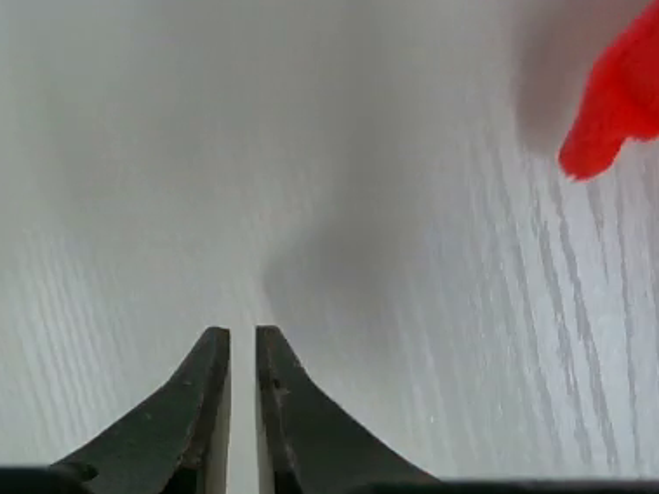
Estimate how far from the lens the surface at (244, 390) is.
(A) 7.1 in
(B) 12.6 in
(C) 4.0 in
A
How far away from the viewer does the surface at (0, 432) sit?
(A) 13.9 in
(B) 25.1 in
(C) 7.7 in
C
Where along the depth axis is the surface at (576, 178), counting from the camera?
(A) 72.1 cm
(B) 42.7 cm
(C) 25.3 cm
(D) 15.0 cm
D
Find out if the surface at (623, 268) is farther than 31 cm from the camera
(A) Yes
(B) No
B
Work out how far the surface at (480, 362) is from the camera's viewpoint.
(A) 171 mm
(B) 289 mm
A
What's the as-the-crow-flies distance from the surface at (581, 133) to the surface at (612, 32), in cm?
2.5 cm
